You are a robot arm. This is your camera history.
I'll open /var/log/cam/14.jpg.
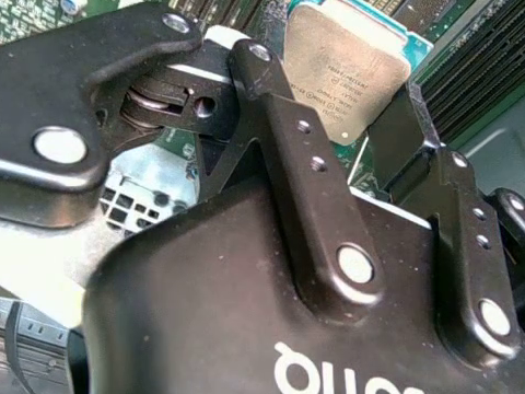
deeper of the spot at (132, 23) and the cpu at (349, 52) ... the cpu at (349, 52)
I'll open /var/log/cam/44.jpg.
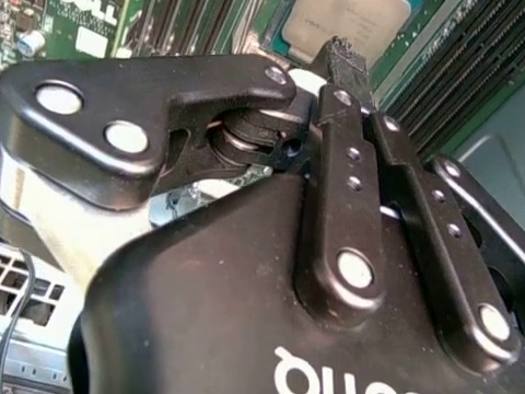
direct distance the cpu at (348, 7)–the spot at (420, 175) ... 10.9 cm
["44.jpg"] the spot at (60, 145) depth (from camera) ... 6.5 cm
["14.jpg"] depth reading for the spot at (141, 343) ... 5.0 cm
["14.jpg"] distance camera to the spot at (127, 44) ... 8.4 cm
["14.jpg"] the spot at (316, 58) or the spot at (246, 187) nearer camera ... the spot at (246, 187)
